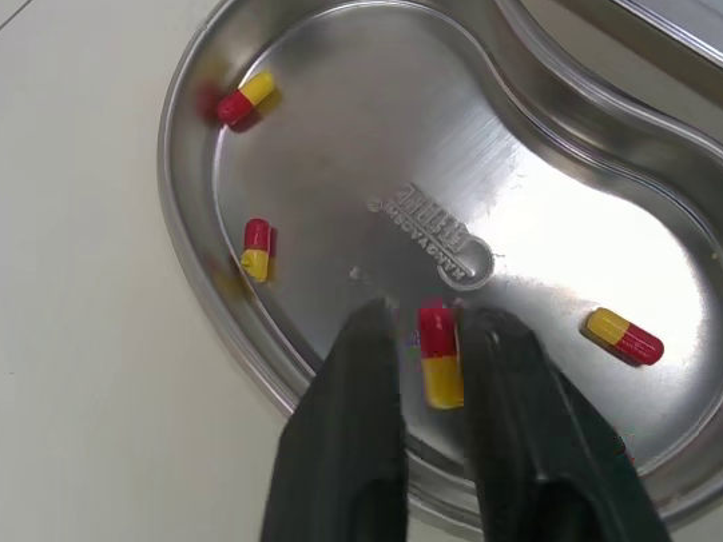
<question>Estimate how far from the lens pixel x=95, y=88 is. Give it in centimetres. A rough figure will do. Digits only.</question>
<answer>20</answer>
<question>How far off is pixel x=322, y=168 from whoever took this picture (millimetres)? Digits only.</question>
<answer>166</answer>
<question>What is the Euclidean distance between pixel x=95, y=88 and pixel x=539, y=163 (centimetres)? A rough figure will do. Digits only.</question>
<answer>16</answer>
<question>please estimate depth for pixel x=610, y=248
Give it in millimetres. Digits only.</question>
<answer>142</answer>
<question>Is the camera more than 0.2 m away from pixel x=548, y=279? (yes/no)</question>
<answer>No</answer>
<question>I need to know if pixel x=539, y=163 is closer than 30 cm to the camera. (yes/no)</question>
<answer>Yes</answer>
